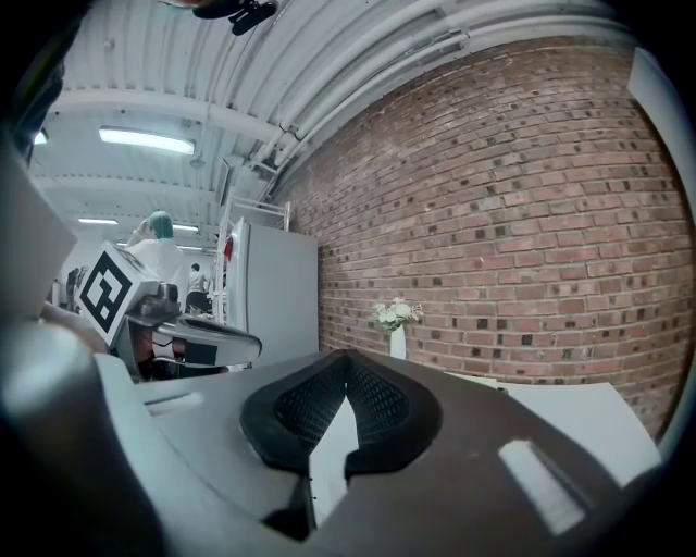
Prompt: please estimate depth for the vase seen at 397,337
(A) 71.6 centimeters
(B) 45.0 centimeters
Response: A

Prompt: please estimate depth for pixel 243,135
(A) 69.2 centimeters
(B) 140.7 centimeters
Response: B

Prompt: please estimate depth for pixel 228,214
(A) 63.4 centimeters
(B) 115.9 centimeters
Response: B

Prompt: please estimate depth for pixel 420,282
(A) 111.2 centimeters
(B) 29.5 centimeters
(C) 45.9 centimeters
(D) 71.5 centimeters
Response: D

